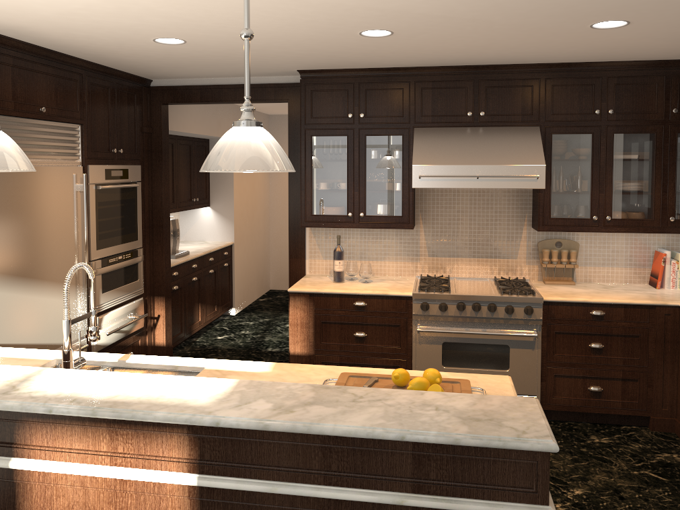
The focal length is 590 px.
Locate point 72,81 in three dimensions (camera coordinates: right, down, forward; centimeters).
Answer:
(-187, -121, 405)

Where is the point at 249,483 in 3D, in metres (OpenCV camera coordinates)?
(-0.26, 0.66, 1.80)

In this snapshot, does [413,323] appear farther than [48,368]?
Yes

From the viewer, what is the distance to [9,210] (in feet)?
11.6

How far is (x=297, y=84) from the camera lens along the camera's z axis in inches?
193

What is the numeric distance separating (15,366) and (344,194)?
289 cm

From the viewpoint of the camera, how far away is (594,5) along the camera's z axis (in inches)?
107

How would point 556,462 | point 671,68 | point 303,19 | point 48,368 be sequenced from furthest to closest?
point 671,68 > point 556,462 > point 303,19 > point 48,368

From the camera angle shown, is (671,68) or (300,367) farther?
(671,68)

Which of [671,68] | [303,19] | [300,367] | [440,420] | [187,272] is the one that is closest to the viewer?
[440,420]

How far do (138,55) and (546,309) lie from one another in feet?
11.0

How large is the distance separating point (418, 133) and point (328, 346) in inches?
69.1

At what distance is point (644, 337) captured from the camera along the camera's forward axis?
13.7ft

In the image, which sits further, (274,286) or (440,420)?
(274,286)

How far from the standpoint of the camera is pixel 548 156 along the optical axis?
4.38 metres

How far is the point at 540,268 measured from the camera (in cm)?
481

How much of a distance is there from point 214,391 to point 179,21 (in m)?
2.02

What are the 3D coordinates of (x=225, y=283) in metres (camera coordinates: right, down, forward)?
(-1.37, 0.34, 7.16)

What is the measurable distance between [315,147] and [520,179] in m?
1.60

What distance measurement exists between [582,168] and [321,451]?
340 cm

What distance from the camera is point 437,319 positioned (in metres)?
4.35

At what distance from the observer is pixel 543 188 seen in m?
4.14

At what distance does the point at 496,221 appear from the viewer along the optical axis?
4.81 metres
